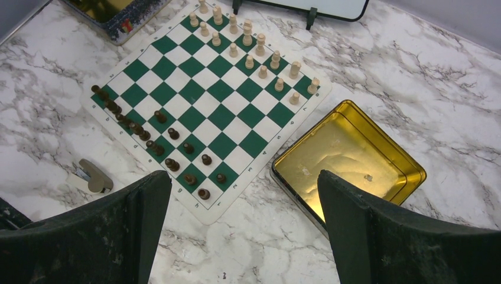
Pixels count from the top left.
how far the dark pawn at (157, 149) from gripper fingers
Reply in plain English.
0.312m.
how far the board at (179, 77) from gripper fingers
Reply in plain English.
0.376m.
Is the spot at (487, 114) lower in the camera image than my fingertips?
No.
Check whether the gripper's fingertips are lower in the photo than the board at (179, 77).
Yes.
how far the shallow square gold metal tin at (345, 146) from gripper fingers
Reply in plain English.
0.335m.
